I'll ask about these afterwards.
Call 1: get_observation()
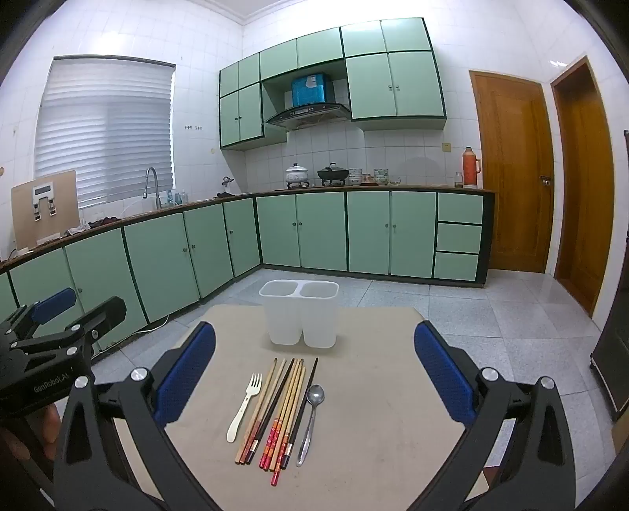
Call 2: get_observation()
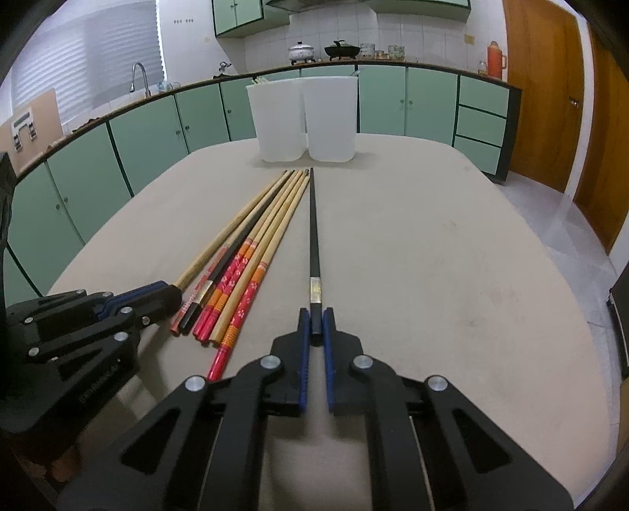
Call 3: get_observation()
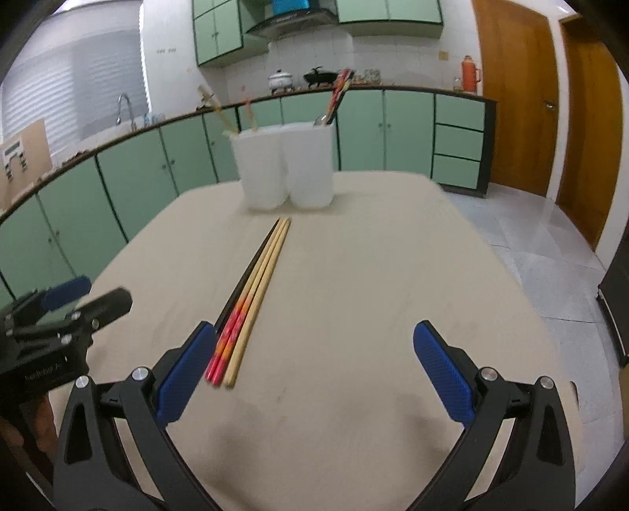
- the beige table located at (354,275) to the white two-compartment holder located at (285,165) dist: 20 cm.
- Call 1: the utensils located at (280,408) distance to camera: 32 cm.
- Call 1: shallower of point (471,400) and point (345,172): Point (471,400).
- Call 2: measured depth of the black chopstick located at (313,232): 19 cm.
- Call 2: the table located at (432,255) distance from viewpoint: 17 cm.
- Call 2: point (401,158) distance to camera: 32 cm.
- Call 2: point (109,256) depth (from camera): 21 cm.
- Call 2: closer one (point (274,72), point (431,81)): Point (431,81).
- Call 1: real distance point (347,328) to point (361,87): 193 cm.
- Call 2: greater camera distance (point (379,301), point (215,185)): Point (215,185).
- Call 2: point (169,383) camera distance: 11 cm.
